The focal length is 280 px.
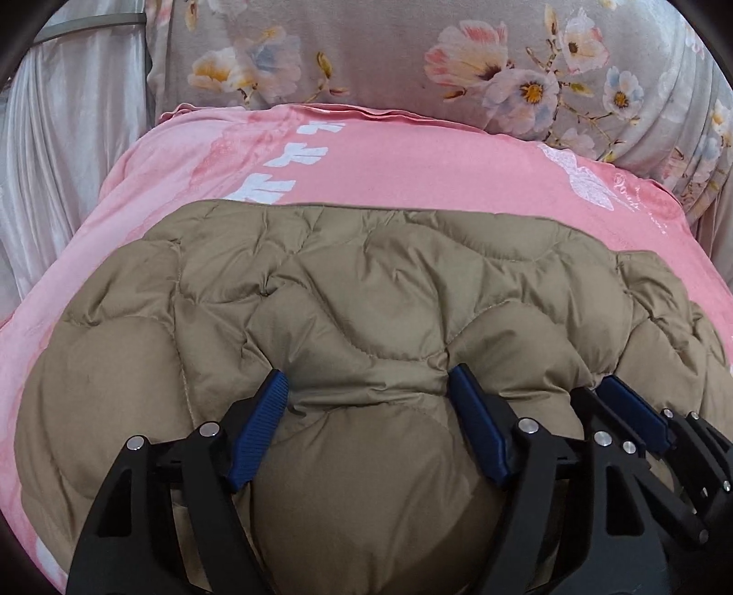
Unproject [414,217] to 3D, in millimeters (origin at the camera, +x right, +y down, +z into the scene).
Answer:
(28, -46, 157)

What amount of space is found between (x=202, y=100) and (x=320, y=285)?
0.72 m

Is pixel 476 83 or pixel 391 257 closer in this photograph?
pixel 391 257

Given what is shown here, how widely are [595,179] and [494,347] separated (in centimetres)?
67.0

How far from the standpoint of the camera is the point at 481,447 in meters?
0.07

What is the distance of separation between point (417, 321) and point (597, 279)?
0.377 feet

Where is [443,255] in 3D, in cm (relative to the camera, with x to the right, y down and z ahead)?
(3.8, -2.1, 13.4)

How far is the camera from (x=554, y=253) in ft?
0.45

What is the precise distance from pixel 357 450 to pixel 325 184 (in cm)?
34.0

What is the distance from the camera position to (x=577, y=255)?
0.440 feet

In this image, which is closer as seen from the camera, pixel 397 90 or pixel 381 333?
pixel 381 333

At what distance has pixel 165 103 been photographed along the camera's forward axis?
0.43 m

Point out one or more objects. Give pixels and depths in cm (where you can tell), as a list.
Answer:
- tan quilted puffer jacket [366, 284]: 12.7 cm
- silvery curtain [60, 151]
- pink blanket [412, 174]: 38.1 cm

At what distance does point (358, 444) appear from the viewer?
8.5 centimetres

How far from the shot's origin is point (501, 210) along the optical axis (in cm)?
31.2

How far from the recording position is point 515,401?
0.10 metres

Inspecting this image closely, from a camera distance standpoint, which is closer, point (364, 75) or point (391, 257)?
point (391, 257)

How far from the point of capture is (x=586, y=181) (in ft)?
1.44
